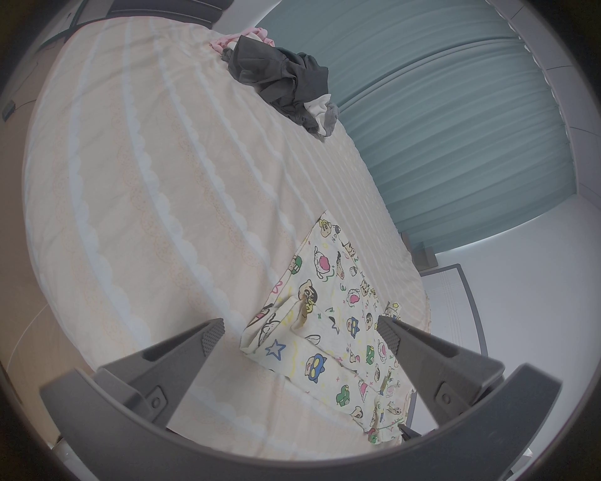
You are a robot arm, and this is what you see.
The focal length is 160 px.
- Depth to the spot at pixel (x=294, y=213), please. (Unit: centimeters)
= 28.4
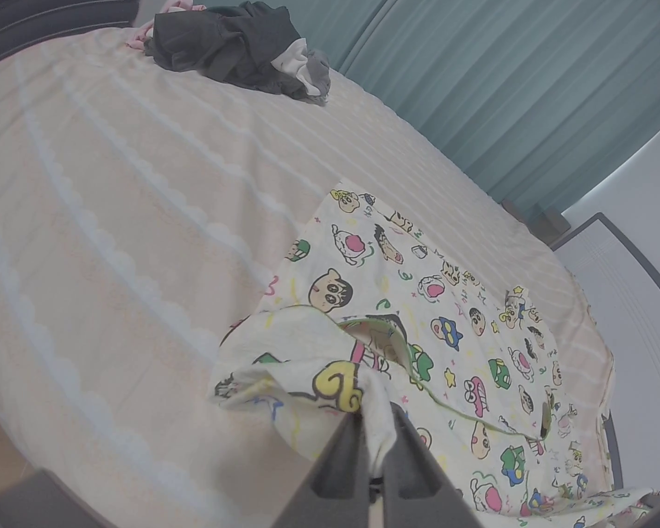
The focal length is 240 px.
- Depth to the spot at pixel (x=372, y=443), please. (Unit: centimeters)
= 6.3
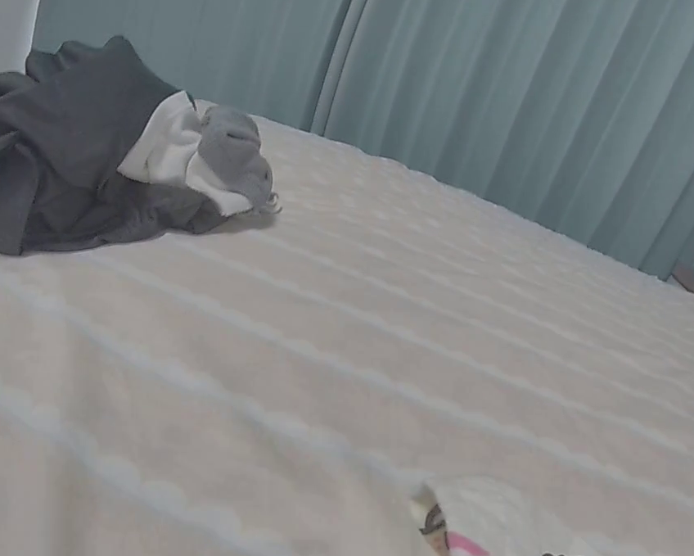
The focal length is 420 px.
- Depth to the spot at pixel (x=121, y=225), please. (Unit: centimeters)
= 42.3
